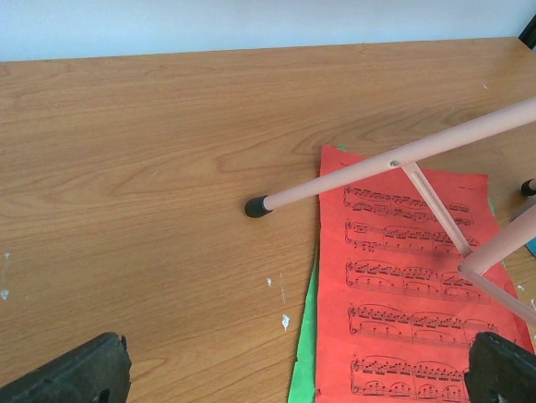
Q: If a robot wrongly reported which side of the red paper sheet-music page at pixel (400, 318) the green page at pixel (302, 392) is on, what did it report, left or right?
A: right
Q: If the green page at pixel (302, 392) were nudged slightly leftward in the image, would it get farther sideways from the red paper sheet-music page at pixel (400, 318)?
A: yes
